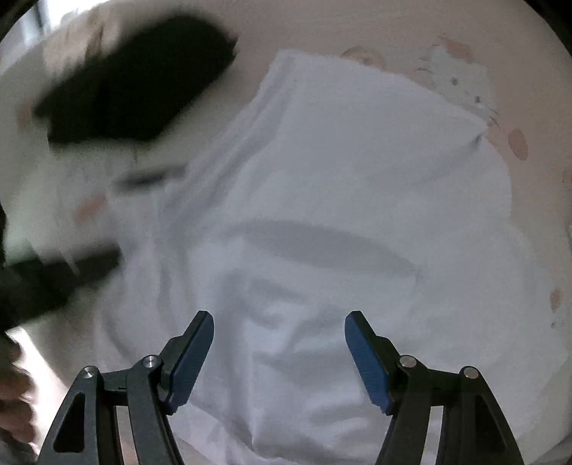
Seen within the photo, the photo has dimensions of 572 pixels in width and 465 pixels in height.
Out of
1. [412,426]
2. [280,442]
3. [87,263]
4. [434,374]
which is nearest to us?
[412,426]

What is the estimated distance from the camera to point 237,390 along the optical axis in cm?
11.3

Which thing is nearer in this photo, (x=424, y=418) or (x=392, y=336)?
(x=424, y=418)

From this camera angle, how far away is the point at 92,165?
0.194 metres

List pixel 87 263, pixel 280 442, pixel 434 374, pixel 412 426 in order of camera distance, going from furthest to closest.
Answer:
pixel 87 263 > pixel 280 442 > pixel 434 374 > pixel 412 426

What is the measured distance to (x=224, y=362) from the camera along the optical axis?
0.121 m

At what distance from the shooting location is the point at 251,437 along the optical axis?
3.86 inches

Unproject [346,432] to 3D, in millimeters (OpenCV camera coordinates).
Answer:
(37, 117, 97)

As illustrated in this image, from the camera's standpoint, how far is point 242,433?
10.0 centimetres

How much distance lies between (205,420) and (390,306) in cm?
13.9

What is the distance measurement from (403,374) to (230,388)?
0.100 m

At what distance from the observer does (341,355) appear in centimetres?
12.3

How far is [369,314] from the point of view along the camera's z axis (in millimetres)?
136

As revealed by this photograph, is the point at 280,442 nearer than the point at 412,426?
No

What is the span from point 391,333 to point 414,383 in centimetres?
7.6

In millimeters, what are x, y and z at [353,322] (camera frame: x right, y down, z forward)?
(32, 41, 100)

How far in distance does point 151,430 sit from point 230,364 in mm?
88

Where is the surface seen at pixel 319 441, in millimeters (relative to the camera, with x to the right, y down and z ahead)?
(21, 121, 95)

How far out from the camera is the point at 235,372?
0.118m

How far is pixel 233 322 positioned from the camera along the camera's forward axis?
0.131m

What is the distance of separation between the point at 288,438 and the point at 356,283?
0.109m

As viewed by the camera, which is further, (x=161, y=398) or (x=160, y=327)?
(x=160, y=327)

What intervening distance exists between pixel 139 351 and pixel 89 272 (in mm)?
81
